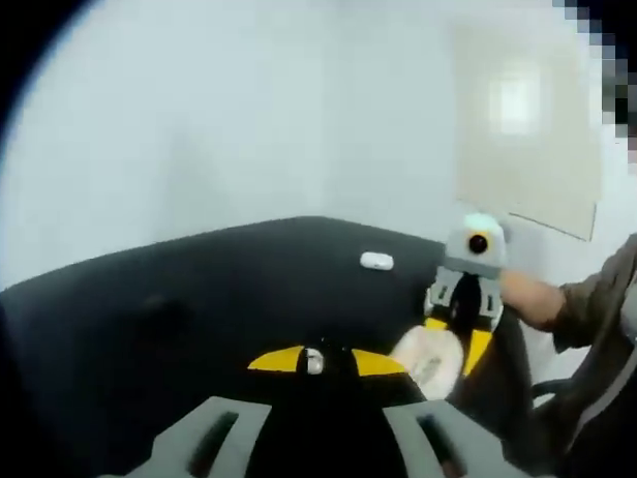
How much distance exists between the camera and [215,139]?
1.506 ft

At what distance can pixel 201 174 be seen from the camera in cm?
46.4

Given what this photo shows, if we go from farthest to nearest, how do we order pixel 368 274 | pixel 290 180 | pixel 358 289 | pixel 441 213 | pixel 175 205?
pixel 290 180 > pixel 441 213 > pixel 175 205 > pixel 368 274 > pixel 358 289

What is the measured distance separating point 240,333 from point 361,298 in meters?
0.154

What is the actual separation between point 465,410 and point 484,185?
0.626 metres

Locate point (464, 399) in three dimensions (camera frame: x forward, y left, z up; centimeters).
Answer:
(10.6, -11.3, -12.5)

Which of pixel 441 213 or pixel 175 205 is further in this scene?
pixel 441 213

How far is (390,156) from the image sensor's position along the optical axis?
0.655 metres

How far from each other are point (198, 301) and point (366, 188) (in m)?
0.645

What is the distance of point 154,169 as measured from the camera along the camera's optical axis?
364 mm

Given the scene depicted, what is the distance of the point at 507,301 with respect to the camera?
240 millimetres

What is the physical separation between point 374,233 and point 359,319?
45.7 centimetres

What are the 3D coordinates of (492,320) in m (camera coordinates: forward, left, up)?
(0.154, -0.173, -0.079)

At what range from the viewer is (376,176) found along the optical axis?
0.700 metres

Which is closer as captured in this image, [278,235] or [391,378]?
[391,378]

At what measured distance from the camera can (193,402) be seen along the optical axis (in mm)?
99

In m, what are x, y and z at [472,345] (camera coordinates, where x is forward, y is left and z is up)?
(0.141, -0.135, -0.093)

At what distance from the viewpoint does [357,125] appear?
69.1 centimetres

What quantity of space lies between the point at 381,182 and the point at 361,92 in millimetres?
345

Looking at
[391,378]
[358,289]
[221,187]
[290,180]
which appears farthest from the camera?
[290,180]

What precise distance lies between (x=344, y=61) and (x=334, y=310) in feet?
2.853

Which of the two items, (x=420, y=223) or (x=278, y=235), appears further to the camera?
(x=420, y=223)

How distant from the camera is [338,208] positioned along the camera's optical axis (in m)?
0.813
